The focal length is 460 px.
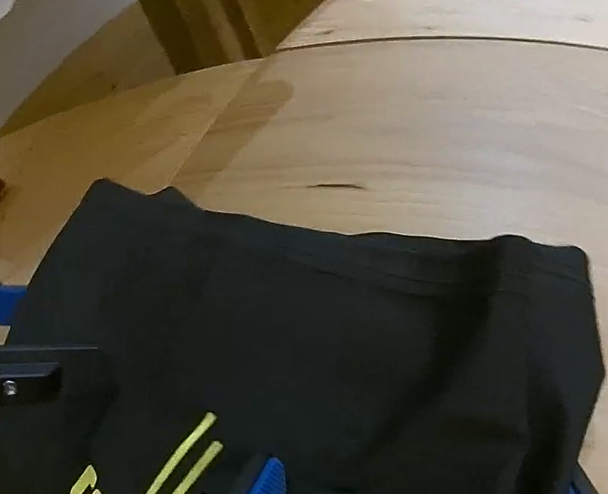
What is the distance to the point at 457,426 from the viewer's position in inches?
3.95

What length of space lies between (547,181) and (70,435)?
201 millimetres

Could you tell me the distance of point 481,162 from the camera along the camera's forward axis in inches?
6.83

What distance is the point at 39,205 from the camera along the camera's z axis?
30.6cm

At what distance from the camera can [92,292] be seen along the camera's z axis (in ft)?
0.574

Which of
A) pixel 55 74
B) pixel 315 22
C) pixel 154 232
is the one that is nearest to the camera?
pixel 154 232

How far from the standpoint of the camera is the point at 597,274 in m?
0.126

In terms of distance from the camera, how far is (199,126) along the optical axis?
27.1 centimetres

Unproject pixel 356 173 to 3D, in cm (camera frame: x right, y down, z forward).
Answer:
(2.1, -3.1, 19.2)

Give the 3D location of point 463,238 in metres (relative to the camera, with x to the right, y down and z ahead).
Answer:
(0.054, -0.004, 0.152)

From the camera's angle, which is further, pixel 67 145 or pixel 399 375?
pixel 67 145

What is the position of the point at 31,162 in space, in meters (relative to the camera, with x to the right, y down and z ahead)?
(-0.259, -0.090, 0.378)

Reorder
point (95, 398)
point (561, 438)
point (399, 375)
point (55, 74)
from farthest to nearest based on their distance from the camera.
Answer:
point (55, 74), point (95, 398), point (399, 375), point (561, 438)

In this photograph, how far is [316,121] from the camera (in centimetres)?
22.8

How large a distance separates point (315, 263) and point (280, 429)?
0.054 meters

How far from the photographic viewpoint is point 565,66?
203mm

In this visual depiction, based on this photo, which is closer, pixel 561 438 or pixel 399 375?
pixel 561 438

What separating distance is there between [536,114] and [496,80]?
3.5cm

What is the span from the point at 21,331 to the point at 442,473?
0.177 m

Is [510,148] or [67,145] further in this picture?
[67,145]

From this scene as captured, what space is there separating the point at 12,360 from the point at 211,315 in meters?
0.069

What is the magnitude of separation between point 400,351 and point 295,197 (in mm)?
94

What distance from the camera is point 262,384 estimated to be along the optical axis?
0.131 m
